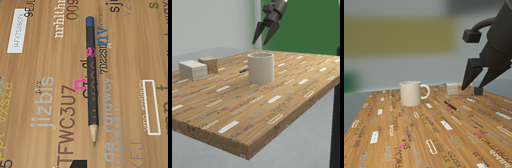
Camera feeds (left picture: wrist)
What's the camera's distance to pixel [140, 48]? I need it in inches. 9.8
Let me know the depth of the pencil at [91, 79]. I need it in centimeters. 22.6
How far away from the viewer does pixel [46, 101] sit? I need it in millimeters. 226
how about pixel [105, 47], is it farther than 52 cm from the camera No
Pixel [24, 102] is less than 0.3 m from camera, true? Yes
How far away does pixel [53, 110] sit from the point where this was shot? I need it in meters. 0.221
